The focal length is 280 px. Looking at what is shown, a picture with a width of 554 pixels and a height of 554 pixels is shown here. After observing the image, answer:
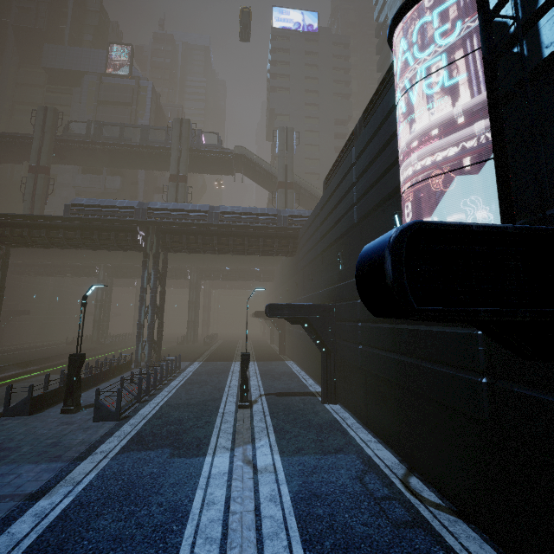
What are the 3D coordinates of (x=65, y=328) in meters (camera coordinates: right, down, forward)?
(-41.26, 10.04, 54.00)

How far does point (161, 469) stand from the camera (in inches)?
304

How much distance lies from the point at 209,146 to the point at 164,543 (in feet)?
136

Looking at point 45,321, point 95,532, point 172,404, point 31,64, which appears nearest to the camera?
point 95,532

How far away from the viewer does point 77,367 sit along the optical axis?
41.7 feet

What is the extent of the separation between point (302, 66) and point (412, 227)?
69.9m

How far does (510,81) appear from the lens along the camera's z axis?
4.98 meters

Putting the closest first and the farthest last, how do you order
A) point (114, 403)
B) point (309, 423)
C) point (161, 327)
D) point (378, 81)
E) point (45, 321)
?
point (309, 423)
point (114, 403)
point (161, 327)
point (378, 81)
point (45, 321)

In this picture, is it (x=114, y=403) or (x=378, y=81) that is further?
(x=378, y=81)

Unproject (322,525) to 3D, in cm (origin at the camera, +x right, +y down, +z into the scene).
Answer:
(94, 511, 571)

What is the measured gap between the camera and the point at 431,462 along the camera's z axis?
7.10 m

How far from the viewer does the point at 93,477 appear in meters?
7.31

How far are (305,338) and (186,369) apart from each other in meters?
9.96

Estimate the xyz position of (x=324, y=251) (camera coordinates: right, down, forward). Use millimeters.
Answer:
(2901, -1570, 17031)

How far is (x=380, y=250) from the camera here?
2.09 m

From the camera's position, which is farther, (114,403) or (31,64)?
(31,64)

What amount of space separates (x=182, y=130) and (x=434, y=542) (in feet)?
140

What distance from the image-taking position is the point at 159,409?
41.9 ft

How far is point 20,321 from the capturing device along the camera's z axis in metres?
43.0

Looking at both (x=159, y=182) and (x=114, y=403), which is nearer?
(x=114, y=403)

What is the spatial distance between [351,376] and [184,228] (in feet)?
59.7

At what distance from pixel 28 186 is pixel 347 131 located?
174 ft

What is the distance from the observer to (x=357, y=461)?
27.0ft
